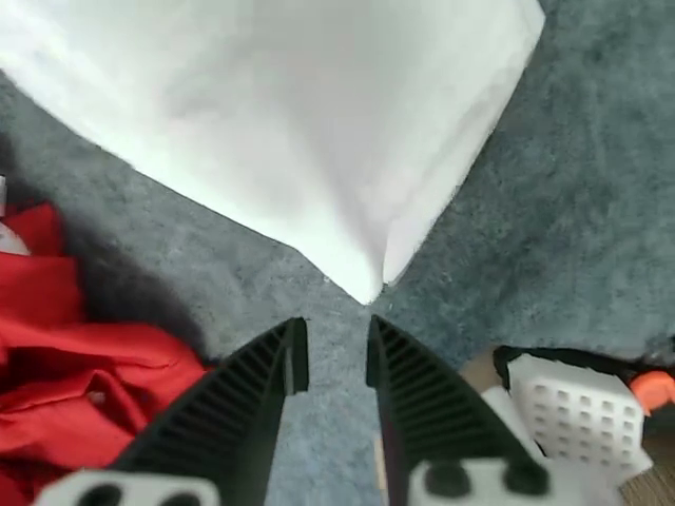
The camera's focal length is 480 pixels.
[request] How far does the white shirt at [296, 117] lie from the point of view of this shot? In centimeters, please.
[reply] 16 cm or so.
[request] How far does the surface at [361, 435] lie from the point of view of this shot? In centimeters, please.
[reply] 22 cm or so.
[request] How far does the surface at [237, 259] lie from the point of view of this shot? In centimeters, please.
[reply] 18 cm or so.
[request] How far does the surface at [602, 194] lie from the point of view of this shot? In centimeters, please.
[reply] 18 cm or so.
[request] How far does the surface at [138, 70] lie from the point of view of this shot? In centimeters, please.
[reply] 15 cm or so.
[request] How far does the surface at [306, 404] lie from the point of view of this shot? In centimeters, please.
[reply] 21 cm or so.
